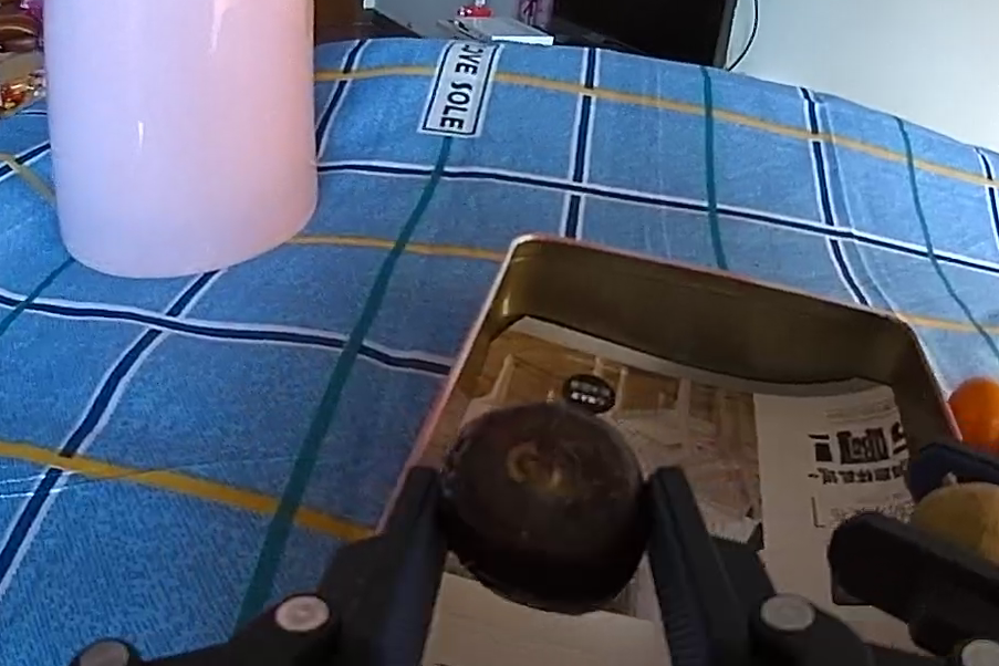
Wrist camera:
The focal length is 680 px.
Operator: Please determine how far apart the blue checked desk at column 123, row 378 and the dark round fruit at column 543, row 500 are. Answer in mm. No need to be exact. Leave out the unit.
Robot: 177
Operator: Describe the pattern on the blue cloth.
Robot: The blue cloth has a checked pattern of navy, white, green and yellow lines.
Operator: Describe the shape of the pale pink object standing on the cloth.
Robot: The pale pink object is shaped like a cylinder.
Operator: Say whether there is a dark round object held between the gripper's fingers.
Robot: Yes, there is.
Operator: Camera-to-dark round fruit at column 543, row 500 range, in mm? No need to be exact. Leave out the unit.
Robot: 104
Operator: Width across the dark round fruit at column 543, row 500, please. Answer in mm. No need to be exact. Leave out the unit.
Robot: 33
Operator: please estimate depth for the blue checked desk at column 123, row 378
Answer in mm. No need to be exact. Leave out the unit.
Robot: 203
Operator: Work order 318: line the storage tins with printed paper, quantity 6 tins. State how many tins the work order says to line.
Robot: The work order says to line 6 tins.
